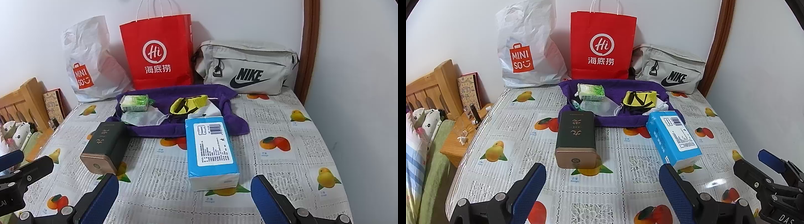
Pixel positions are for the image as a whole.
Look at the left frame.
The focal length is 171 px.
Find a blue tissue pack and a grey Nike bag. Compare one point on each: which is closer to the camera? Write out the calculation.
Blue tissue pack: pixel (210, 150), depth: about 31.3 cm
Grey Nike bag: pixel (248, 67), depth: about 51.1 cm
Comparison: 31.3 < 51.1
Answer: blue tissue pack
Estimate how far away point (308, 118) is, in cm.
44.6
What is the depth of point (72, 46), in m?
0.450
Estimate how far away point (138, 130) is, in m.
0.420
